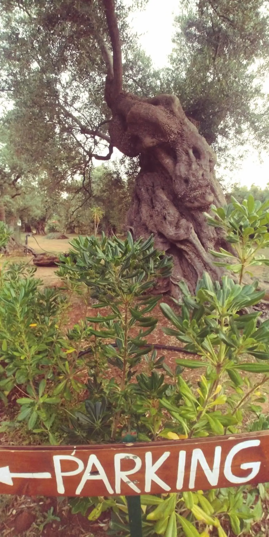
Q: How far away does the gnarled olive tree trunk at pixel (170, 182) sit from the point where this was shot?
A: around 5.28 meters
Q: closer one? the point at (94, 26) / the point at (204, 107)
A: the point at (94, 26)
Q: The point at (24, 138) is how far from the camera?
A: around 5.74 meters
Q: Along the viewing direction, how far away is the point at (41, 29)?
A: around 5.17 meters
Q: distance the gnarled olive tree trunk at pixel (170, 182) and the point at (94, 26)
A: around 2.49 meters
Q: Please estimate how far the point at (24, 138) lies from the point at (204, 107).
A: around 3.10 meters
